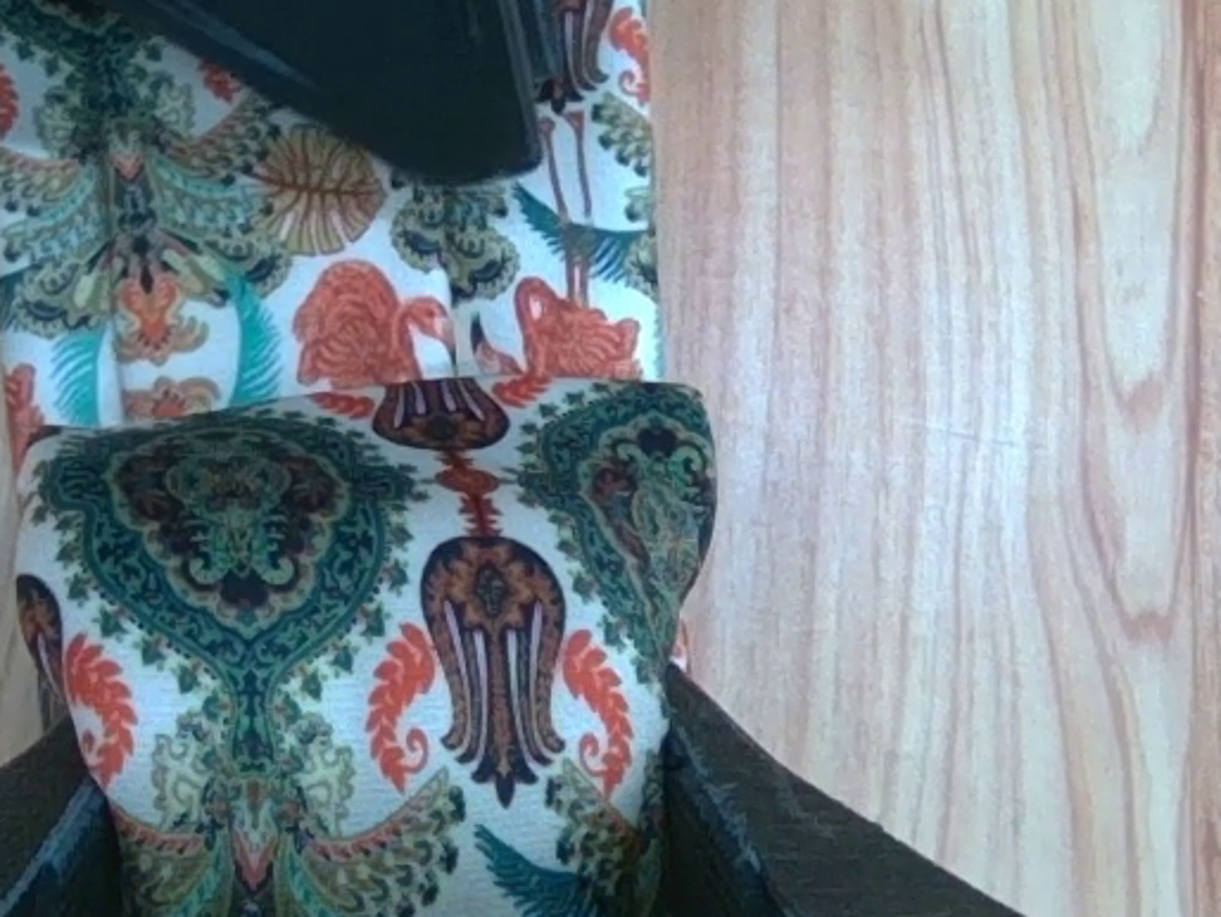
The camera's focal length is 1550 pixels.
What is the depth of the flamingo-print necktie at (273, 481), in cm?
13.3
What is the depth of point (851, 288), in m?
0.17
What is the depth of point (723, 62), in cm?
17.2
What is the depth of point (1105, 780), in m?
0.16
